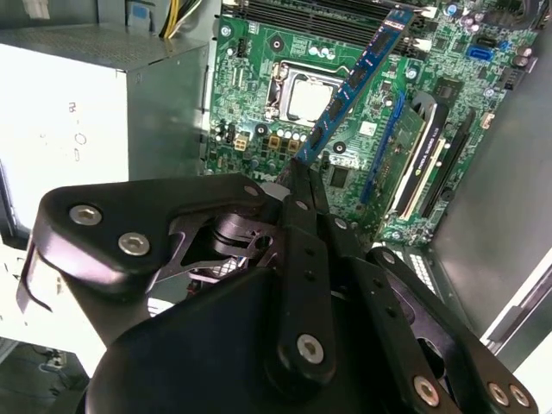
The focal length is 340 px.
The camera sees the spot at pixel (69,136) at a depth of 184 millimeters.
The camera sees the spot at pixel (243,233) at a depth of 116 millimeters.
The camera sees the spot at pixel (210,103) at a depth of 312 millimeters.
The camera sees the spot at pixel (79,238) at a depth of 70 millimeters.
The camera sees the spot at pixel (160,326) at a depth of 64 millimeters.
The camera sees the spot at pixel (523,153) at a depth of 247 millimeters.
